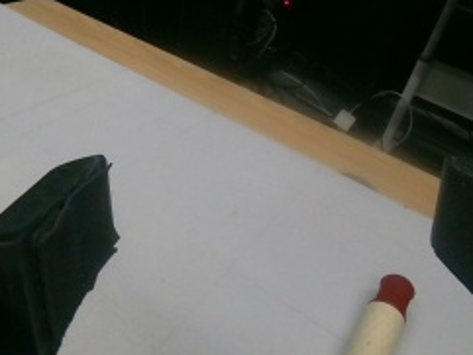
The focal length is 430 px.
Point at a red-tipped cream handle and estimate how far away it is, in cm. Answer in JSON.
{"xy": [373, 338], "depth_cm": 23.3}
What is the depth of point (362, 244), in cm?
31.7
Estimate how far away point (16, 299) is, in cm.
6.4
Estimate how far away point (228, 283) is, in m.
0.272
